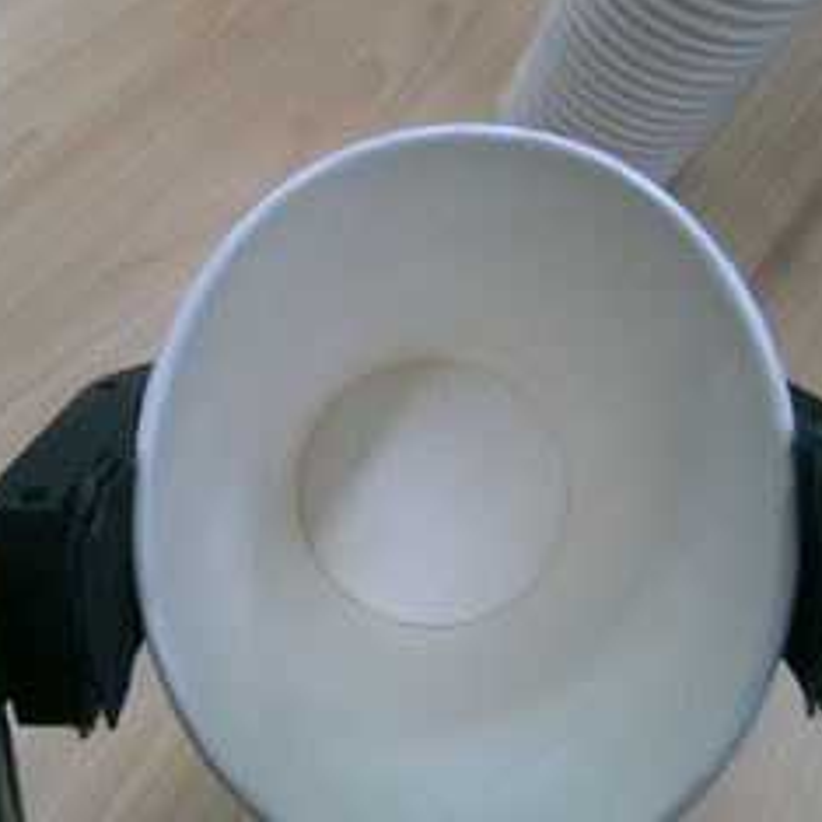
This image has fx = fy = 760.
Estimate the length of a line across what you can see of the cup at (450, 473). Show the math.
True size: about 7.1 cm
Edge pixels: (138, 473), (792, 473)
Size in pixels = 792 - 138 = 654 px
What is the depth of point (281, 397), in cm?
11.4
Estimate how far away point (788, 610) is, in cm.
8.1
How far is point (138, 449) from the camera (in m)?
0.08
